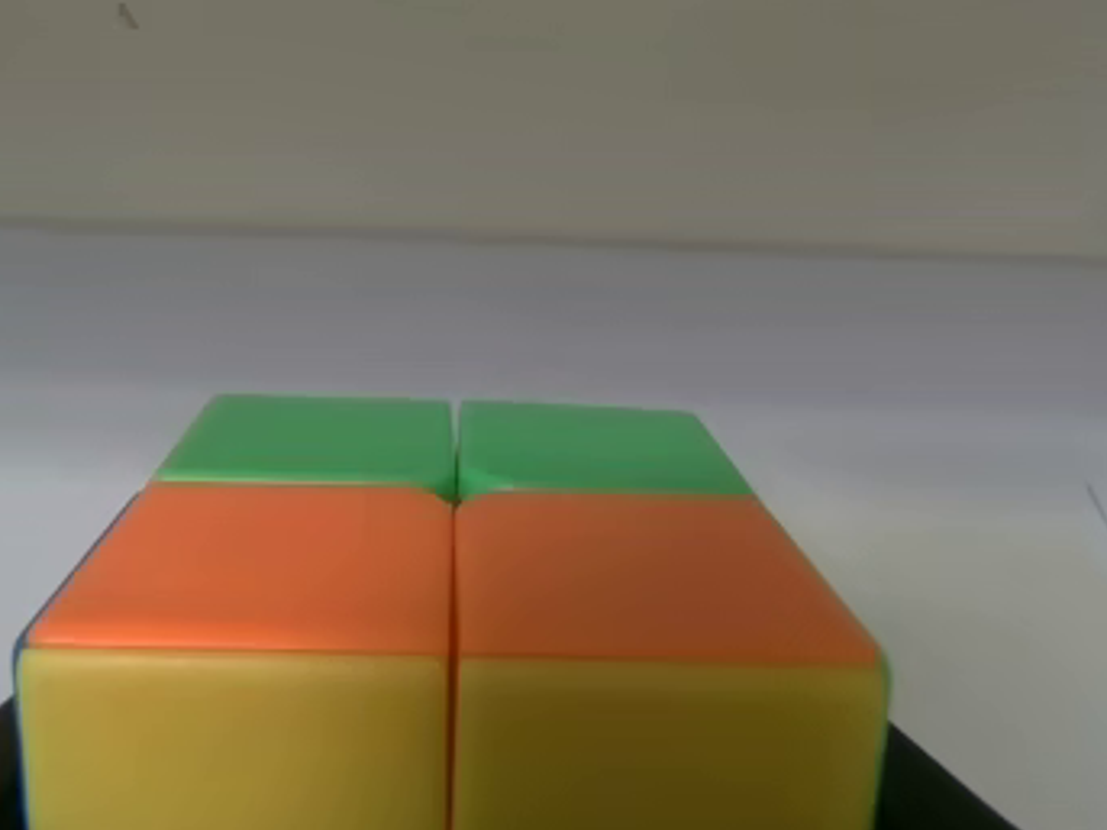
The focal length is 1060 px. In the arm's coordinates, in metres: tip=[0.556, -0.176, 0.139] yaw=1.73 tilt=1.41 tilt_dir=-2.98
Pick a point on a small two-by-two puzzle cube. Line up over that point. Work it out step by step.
Small two-by-two puzzle cube: pixel (537, 670)
Spot straight below the gripper: (459, 634)
Error right in the picture ~ 0.005 m
Error up in the picture ~ -0.022 m
Picture right, in the arm's axes = (cos(yaw), sin(yaw)) = (cos(1.73), sin(1.73)) = (-0.159, 0.987)
Picture up, in the arm's axes = (-sin(yaw), cos(yaw)) = (-0.987, -0.159)
Move = error right * picture right + error up * picture up = 0.005 * (-0.159, 0.987) + (-0.022) * (-0.987, -0.159) = (0.021, 0.008) m
Target = tip + move = (0.556, -0.176) + (0.021, 0.008) = (0.577, -0.168) m
Length of the move = sqrt(0.021**2 + 0.008**2) = 0.022 m
Lined up already (within 0.02 m)? 0.022 >= 0.02, so no
